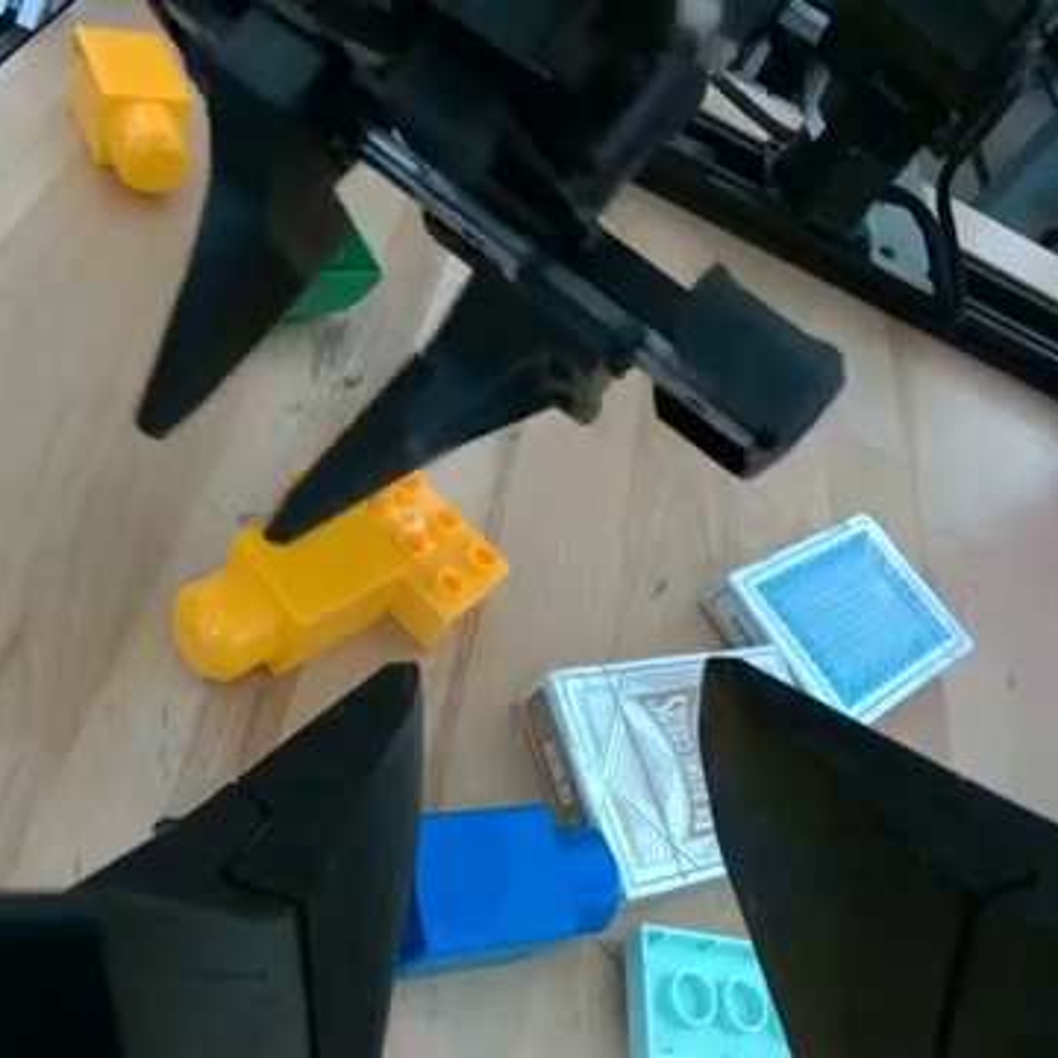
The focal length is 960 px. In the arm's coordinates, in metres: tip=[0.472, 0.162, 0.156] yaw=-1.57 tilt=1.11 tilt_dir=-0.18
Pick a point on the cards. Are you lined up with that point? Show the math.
Cards: at (850, 612)
Going straight down, the gripper lands at: (287, 1015)
Error right in the image ≈ 0.178 m
Error up in the image ≈ 0.142 m
Image right, in the arm's axes = (cos(yaw), sin(yaw)) = (cos(-1.57), sin(-1.57)) = (0.001, -1.000)
Image up, in the arm's axes = (-sin(yaw), cos(yaw)) = (1.000, 0.001)
Move = error right × image right + error up × image up = 0.178 × (0.001, -1.000) + 0.142 × (1.000, 0.001) = (0.142, -0.178) m
New position = tip + move = (0.472, 0.162) + (0.142, -0.178) = (0.614, -0.016) m
Distance to move = √(0.142² + (-0.178)²) = 0.228 m
Lined up (within 0.02 m)? 0.228 ≥ 0.02, so no
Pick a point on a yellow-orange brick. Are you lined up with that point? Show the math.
Yellow-orange brick: at (330, 574)
Going straight down, the gripper lands at: (287, 1015)
Error right in the image ≈ -0.009 m (measured parallel to the ground, though from here the point appears right of the landing spot)
Error up in the image ≈ 0.098 m
Image right, in the arm's axes = (cos(yaw), sin(yaw)) = (cos(-1.57), sin(-1.57)) = (0.001, -1.000)
Image up, in the arm's axes = (-sin(yaw), cos(yaw)) = (1.000, 0.001)
Move = error right × image right + error up × image up = -0.009 × (0.001, -1.000) + 0.098 × (1.000, 0.001) = (0.098, 0.009) m
New position = tip + move = (0.472, 0.162) + (0.098, 0.009) = (0.570, 0.171) m
Distance to move = √(0.098² + 0.009²) = 0.098 m
Lined up (within 0.02 m)? 0.098 ≥ 0.02, so no
